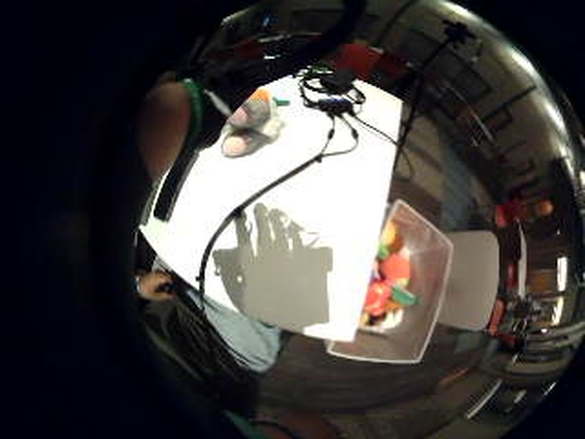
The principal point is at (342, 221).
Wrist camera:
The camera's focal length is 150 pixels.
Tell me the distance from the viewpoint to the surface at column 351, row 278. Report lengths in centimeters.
Roughly 21.4 cm.
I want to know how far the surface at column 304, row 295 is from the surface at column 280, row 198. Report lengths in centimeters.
Estimated: 14.7 cm.
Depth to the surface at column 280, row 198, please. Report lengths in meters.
That's 0.216 m.
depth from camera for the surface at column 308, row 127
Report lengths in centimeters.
26.8 cm or so.
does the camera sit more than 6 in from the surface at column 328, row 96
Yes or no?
Yes
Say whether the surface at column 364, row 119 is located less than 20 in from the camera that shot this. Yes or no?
Yes
